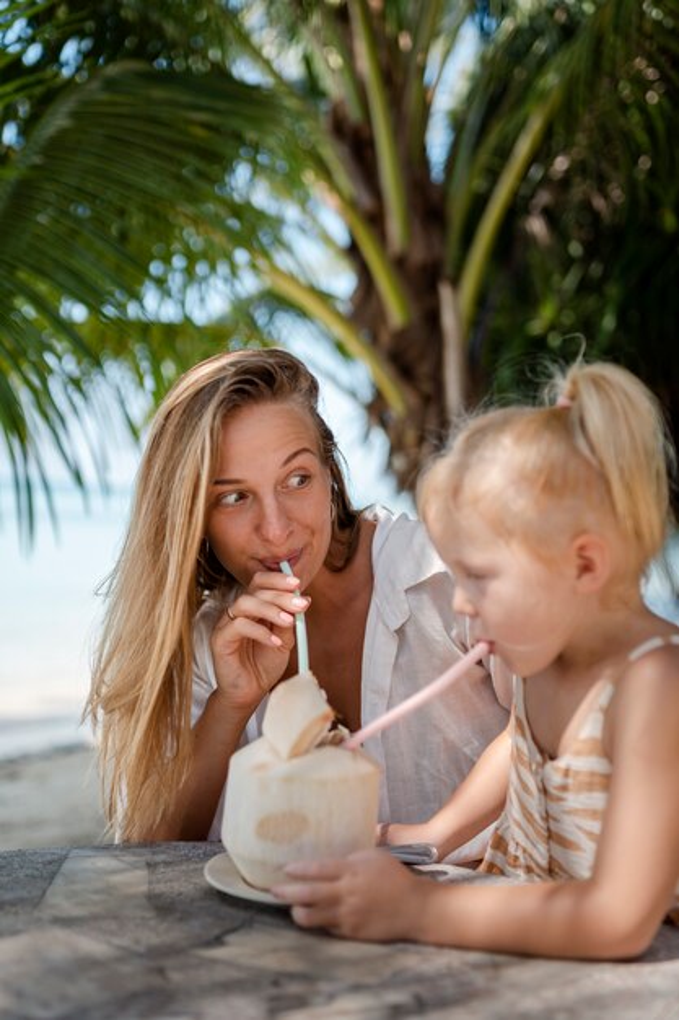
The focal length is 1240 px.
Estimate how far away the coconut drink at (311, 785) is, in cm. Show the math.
Opposite edges: (276, 687), (275, 888)
True span ≈ 17.4 cm
Span in pixels = sqrt((276 - 275)^2 + (888 - 687)^2) = 201 px
Depth = focal length * true span / span in pixels = 1240 * 17.4 / 201 = 107.3 cm
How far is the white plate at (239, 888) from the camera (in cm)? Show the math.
Opposite edges: (217, 853), (283, 907)
True span ≈ 7.9 cm
Span in pixels = sqrt((283 - 217)^2 + (907 - 853)^2) = 85 px
Depth = focal length * true span / span in pixels = 1240 * 7.9 / 85 = 115.2 cm
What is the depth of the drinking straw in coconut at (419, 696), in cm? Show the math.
Opposite edges: (348, 748), (488, 647)
True span ≈ 15.6 cm
Span in pixels = sqrt((488 - 348)^2 + (748 - 647)^2) = 173 px
Depth = focal length * true span / span in pixels = 1240 * 15.6 / 173 = 111.8 cm
